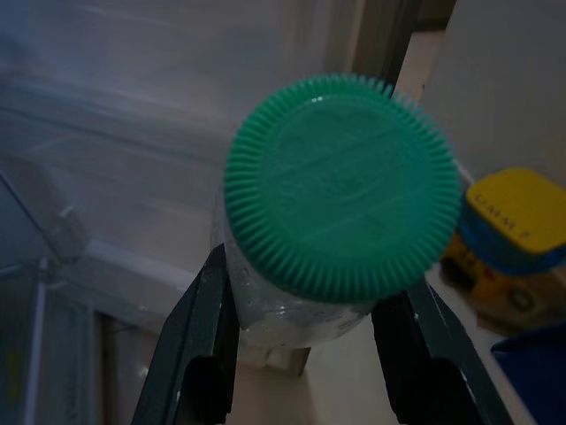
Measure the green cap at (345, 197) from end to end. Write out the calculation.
Real size ≈ 4.0 cm
Edge pixels: (257, 108), (422, 274)
Size in pixels = sqrt((422 - 257)^2 + (274 - 108)^2) = 234 px
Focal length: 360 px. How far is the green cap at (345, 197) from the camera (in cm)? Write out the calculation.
Depth = focal length * real size / size in pixels = 360 * 4.0 / 234 = 6.2 cm
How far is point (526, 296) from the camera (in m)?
1.023
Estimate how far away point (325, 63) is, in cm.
25.5
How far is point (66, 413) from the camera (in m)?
0.642
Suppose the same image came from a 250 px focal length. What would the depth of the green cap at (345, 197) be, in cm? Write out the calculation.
Depth = focal length * real size / size in pixels = 250 * 4.0 / 234 = 4.3 cm
